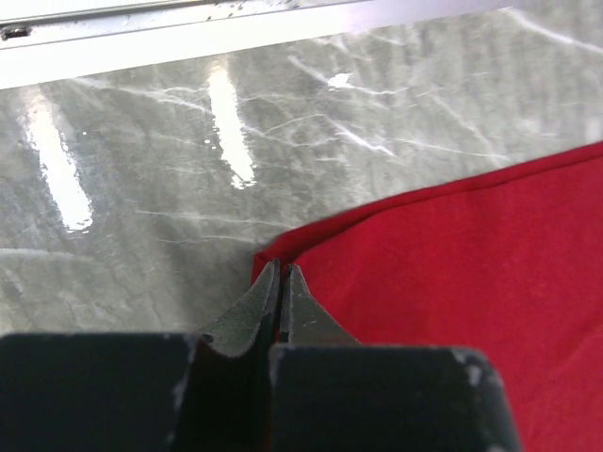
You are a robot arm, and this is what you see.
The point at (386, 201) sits 189 millimeters from the camera.
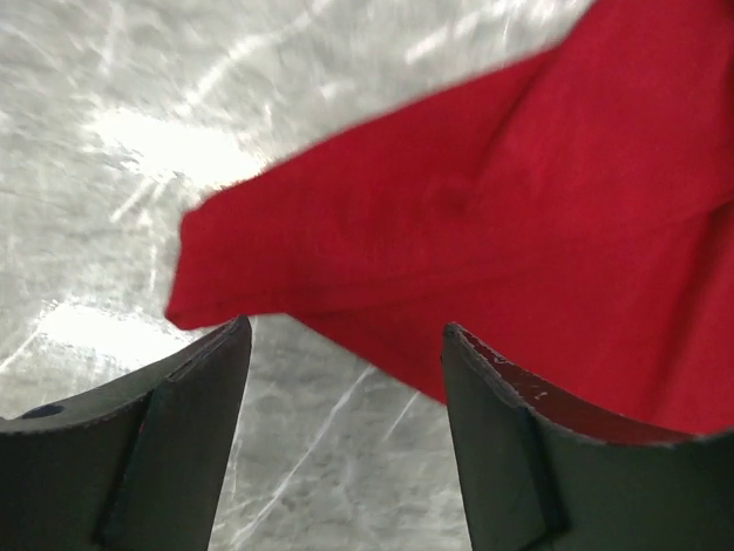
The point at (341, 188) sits 207 millimeters from the camera.
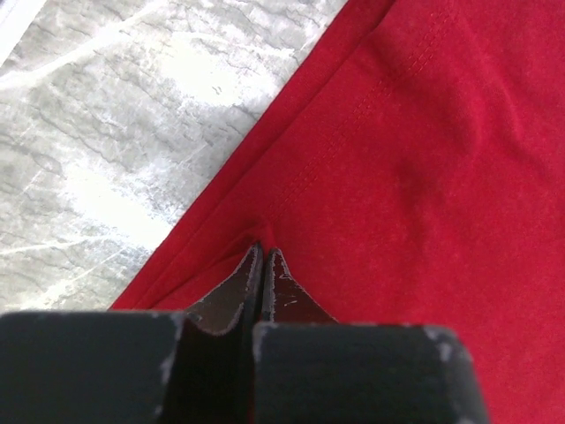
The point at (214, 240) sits 150 millimeters from the camera.
